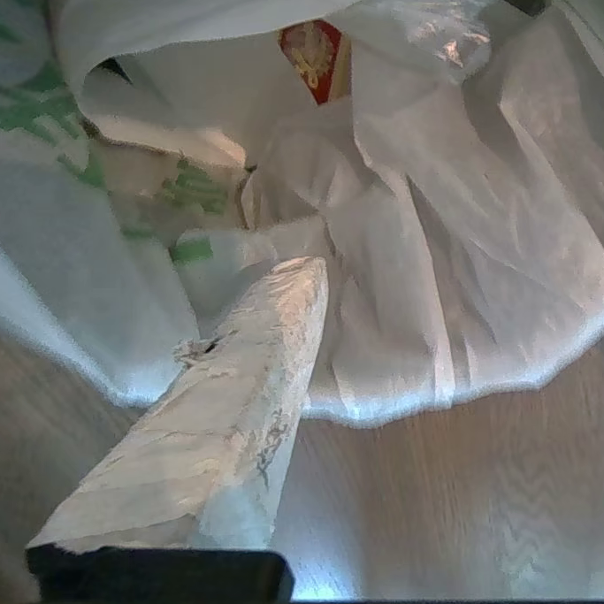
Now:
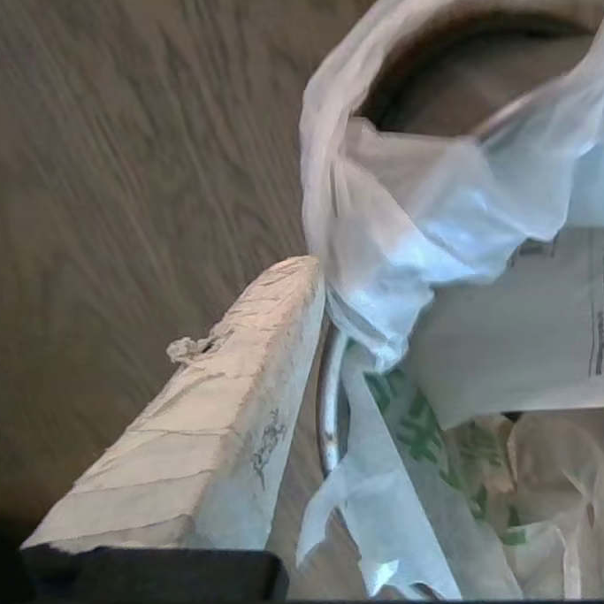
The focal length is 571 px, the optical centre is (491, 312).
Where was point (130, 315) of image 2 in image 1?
out of view
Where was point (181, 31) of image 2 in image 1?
out of view
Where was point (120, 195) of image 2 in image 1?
out of view
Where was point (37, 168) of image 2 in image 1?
out of view
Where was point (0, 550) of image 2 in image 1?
out of view
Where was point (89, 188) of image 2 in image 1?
out of view
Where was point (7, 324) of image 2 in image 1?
out of view
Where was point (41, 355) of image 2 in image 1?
out of view
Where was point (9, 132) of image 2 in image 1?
out of view
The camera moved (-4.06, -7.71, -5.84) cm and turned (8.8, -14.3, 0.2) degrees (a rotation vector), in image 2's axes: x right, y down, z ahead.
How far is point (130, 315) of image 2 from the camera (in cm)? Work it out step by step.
Match in image 1: out of view, so can't triangulate
Depth ≈ 44.2 cm
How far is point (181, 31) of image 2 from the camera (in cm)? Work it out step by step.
Match in image 1: out of view, so can't triangulate
Depth ≈ 37.5 cm
